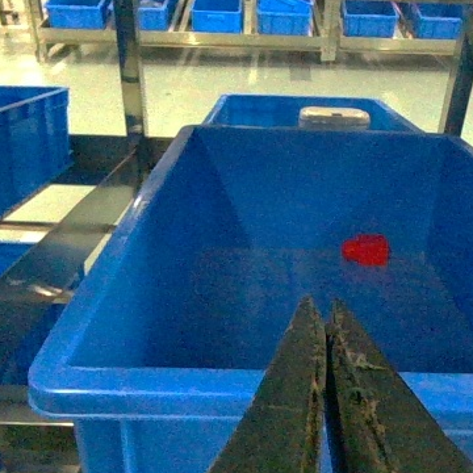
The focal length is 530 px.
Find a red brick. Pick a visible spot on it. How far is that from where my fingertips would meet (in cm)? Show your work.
Where the fingertips would meet: pixel (319, 310), depth ≈ 10.1 cm
Red brick: pixel (367, 248), depth ≈ 69.7 cm
Ahead = object depth − fingertip depth = 69.7 − 10.1 = 59.6 cm
Right of the fingertips ≈ 11.7 cm
Down from the fingertips ≈ 5.3 cm
Total distance = √(ahead² + right² + down²) = √(59.6² + 11.7² + 5.3²) = 61.0 cm
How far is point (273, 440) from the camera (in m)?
0.065
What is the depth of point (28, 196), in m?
0.925
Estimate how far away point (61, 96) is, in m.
1.045
